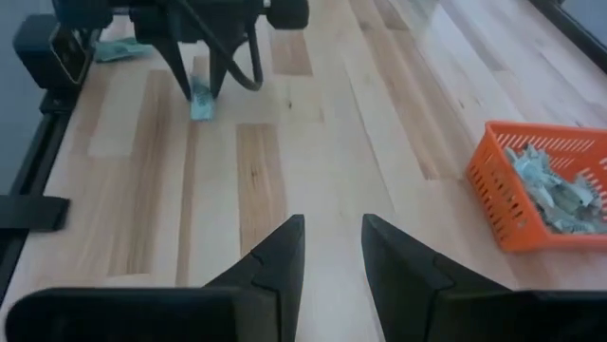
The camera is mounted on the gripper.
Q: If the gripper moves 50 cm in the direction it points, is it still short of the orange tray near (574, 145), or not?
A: no
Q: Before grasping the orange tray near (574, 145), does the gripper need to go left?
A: no
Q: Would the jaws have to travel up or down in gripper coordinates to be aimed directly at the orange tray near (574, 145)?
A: down
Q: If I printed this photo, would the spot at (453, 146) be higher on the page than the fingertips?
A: yes
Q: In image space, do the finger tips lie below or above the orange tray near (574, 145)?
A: below
